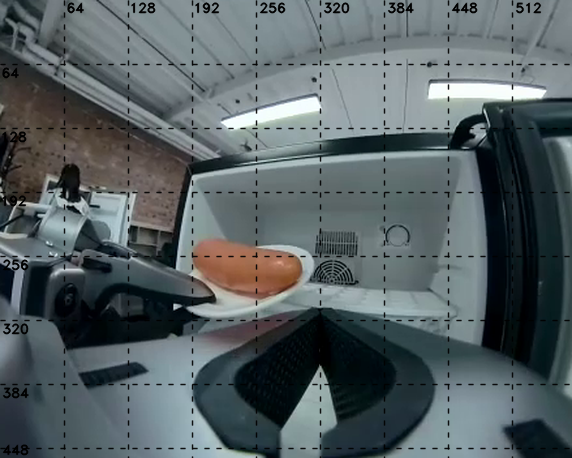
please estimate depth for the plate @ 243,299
0.170 m

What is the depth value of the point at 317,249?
0.391 m

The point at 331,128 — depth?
2.539 m

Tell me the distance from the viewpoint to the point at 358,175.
0.206 m

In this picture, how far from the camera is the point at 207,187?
0.301 m

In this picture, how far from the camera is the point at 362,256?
0.345 m

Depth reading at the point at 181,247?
0.282 m

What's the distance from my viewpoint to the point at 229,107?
2.292 m

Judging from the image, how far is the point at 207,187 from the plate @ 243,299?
0.200 m

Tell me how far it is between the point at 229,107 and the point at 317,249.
2.618 m

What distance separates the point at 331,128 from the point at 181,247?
2.800 m

